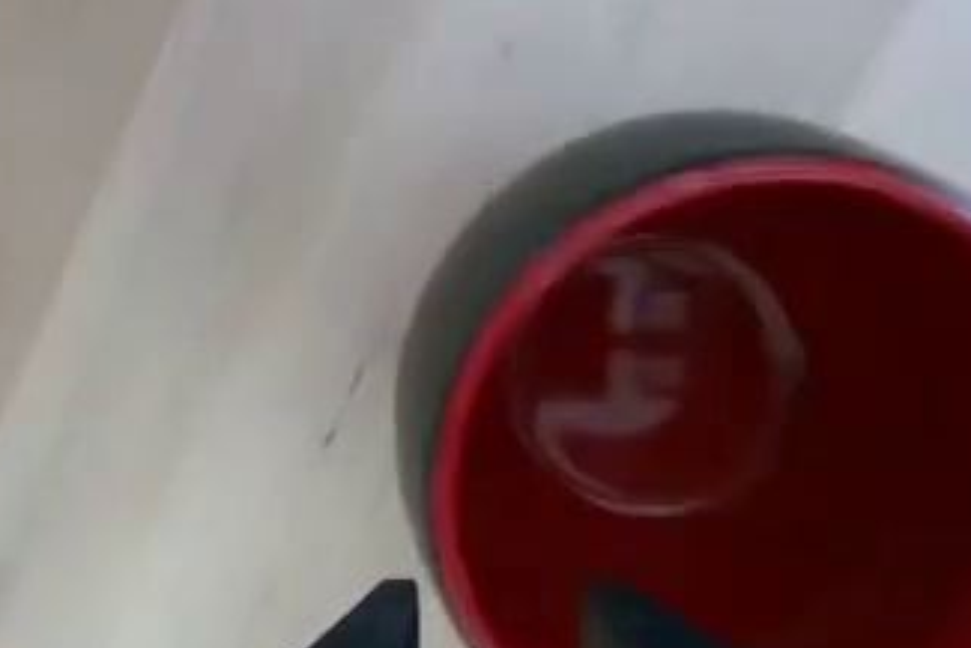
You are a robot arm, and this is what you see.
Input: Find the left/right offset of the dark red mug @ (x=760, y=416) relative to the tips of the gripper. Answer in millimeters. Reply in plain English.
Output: I'd say 66 mm right.
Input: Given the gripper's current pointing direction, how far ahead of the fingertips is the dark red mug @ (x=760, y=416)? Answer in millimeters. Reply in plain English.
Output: The dark red mug @ (x=760, y=416) is 103 mm ahead.
